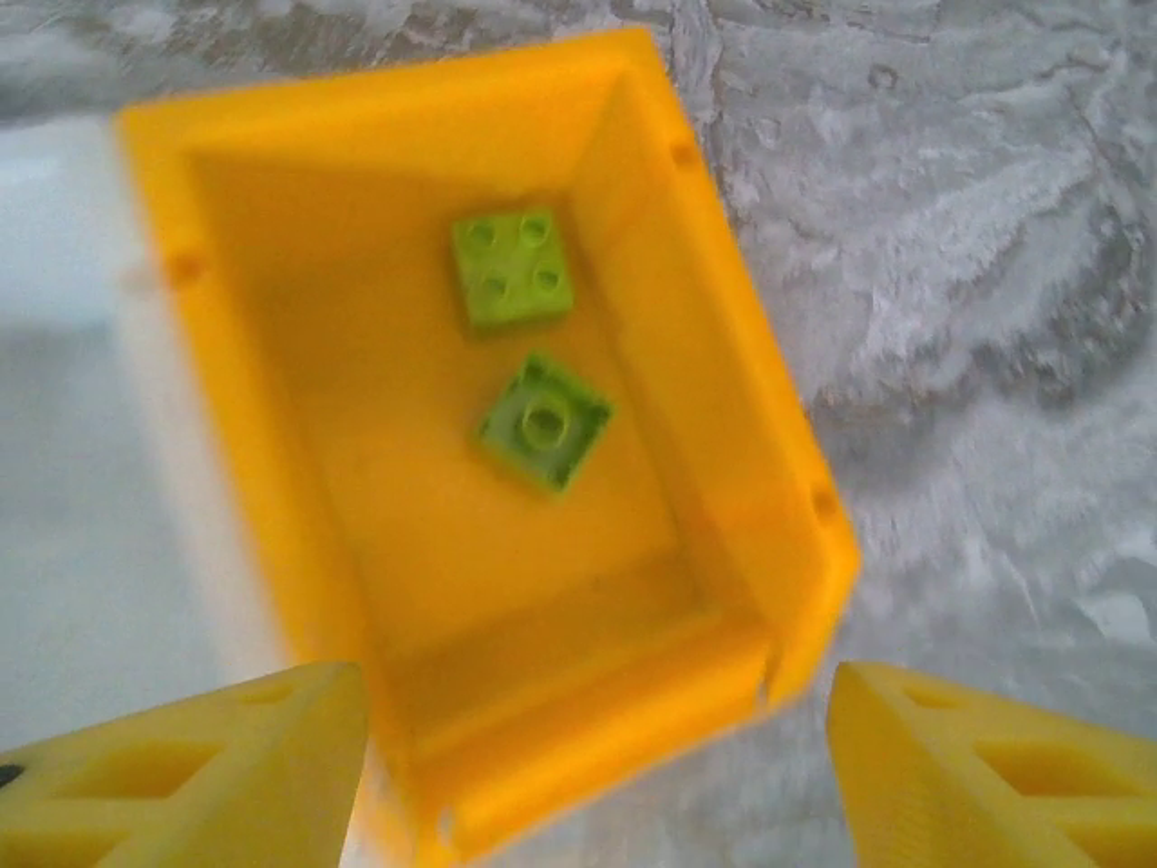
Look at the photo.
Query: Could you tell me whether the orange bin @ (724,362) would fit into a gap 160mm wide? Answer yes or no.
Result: Yes
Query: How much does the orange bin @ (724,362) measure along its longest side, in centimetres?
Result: Somewhere around 18.0cm.
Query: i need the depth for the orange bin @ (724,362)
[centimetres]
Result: I'd say 17.2cm.
